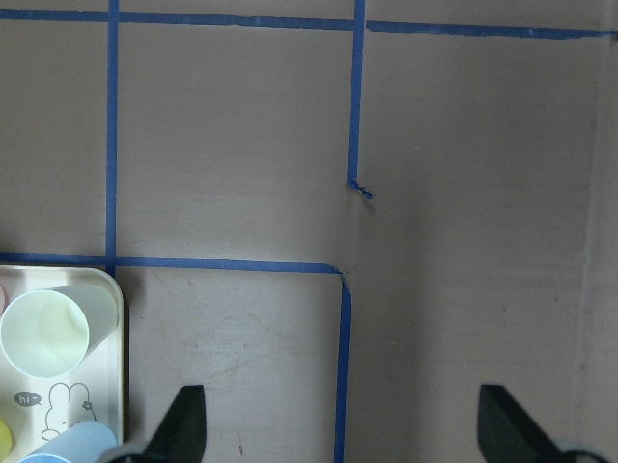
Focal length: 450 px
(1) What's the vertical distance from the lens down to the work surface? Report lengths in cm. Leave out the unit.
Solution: 44.8
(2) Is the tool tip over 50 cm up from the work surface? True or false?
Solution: False.
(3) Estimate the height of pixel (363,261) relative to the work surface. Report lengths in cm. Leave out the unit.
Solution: 0.0
